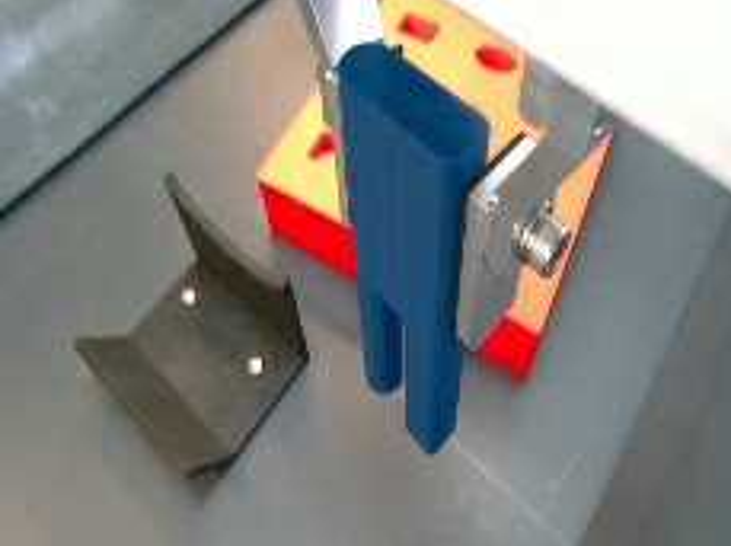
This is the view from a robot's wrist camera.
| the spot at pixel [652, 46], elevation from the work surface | 28.1 cm |
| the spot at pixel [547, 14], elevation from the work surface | 27.7 cm |
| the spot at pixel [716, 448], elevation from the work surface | 5.1 cm |
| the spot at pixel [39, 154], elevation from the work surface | 1.6 cm |
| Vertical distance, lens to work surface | 32.2 cm |
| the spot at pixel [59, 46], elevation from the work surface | 4.8 cm |
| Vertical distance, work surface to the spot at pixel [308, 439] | 0.0 cm |
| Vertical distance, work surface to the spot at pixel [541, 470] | 0.0 cm |
